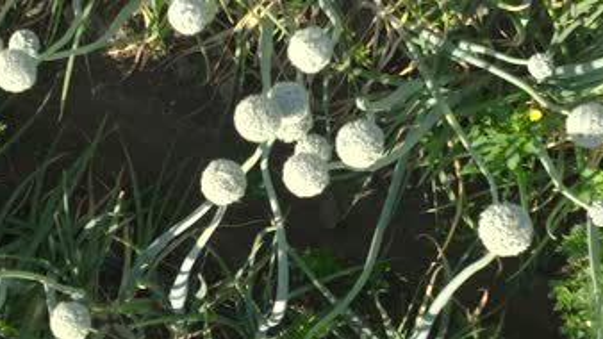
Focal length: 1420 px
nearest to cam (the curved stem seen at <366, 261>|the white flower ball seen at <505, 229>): white flower ball
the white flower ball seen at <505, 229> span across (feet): 0.2
